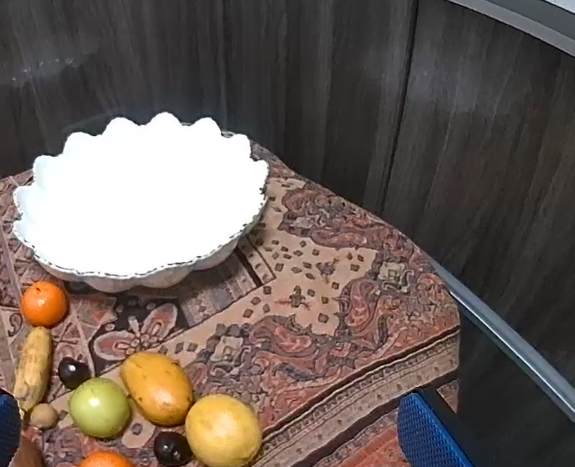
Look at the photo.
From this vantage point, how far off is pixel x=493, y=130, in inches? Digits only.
16.8
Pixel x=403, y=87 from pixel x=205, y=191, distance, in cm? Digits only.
26.6
